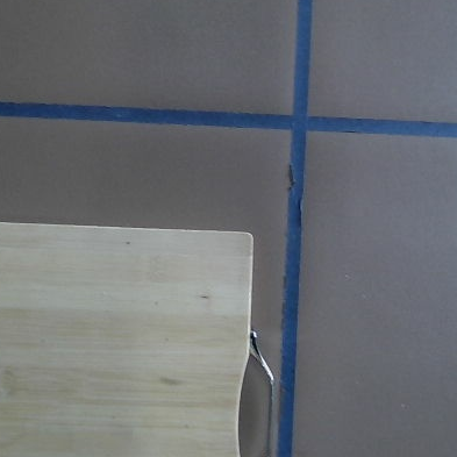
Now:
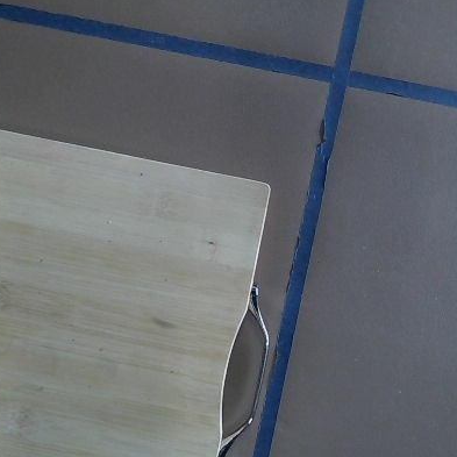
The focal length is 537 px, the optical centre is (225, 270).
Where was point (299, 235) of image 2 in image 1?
[285, 275]
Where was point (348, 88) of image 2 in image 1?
[308, 133]
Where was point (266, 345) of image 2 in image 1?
[272, 384]
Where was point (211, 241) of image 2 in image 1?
[204, 295]
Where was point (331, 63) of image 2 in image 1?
[290, 112]
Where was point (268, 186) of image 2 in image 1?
[249, 235]
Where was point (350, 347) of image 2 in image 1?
[350, 372]
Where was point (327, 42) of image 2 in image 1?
[281, 92]
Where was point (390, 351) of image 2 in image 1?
[387, 370]
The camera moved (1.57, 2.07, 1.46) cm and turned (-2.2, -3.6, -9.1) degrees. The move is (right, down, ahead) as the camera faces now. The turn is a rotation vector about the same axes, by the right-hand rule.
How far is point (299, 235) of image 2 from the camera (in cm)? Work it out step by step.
Same point in image 1: (285, 275)
Lens distortion: small
With the camera's turn undone = (285, 275) rotated by (2.2, 3.6, 9.1) degrees = (319, 267)
Shift in y = 267 - 235 = 32 px
Pixels from centre = 267 - 270 = -3 px
Depth = (focal length × move down - pixels from centre × move ahead) / shift = (537 × 2.07 - (-3) × 1.46) / 32 = (1111.59 - (-4.38)) / 32 = 1115.97 / 32 = 34.9 cm
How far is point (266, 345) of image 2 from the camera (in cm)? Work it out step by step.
Same point in image 1: (272, 384)
Lens distortion: small
With the camera's turn undone = (272, 384) rotated by (2.2, 3.6, 9.1) degrees = (289, 372)
Shift in y = 372 - 345 = 27 px
Pixels from centre = 372 - 270 = 102 px
Depth = (focal length × move down - pixels from centre × move ahead) / shift = (537 × 2.07 - 102 × 1.46) / 27 = (1111.59 - 148.92) / 27 = 962.67 / 27 = 35.7 cm
